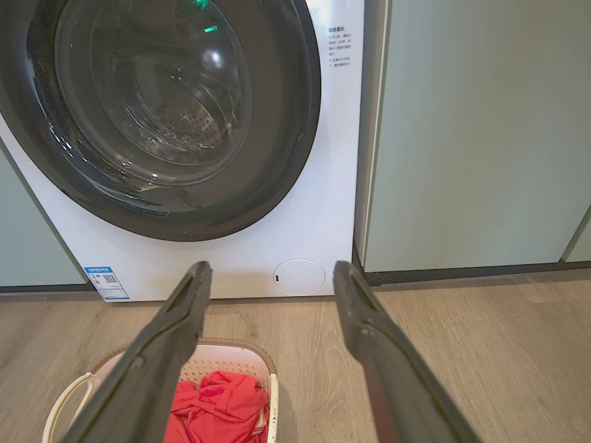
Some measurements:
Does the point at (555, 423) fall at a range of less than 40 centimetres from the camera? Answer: no
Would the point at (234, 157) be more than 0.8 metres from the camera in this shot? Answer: no
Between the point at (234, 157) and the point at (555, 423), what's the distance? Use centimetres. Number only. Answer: 66.9
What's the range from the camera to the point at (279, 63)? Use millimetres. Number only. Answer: 397
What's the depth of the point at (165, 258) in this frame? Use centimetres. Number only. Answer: 63.2
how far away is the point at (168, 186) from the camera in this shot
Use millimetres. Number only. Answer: 525
